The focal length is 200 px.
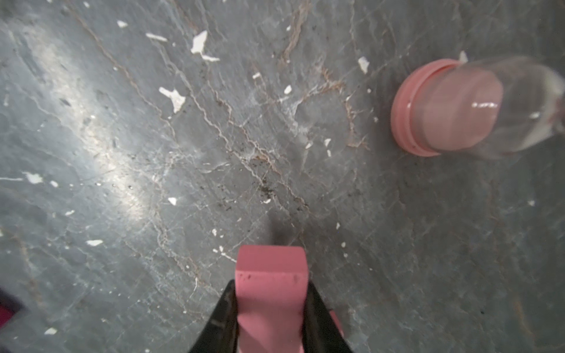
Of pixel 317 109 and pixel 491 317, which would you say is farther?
pixel 491 317

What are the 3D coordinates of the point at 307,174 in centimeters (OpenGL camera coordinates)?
(2.0, 0.1, -11.1)

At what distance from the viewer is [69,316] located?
0.112 meters

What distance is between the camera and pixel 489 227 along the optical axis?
0.137 meters

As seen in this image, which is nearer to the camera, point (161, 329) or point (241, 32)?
point (241, 32)

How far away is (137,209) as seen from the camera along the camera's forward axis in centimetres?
10.2

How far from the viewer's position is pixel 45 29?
8.1 centimetres

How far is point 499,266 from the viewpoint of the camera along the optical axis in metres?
0.148

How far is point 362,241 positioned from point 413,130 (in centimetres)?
6.8

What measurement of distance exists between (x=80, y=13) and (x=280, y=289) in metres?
0.133

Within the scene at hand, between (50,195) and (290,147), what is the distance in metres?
0.119

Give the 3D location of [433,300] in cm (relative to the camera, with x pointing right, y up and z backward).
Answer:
(12.2, -8.7, -14.9)

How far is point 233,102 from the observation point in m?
0.098

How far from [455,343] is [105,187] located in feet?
0.906

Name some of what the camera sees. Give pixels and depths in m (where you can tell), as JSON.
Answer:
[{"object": "light pink rectangular building block", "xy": [272, 266], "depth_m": 0.077}, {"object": "pink-capped clear hourglass timer", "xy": [443, 110]}]

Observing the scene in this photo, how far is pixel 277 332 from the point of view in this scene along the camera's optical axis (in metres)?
0.083

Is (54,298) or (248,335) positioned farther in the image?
(54,298)

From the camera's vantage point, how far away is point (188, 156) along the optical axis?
10.0cm
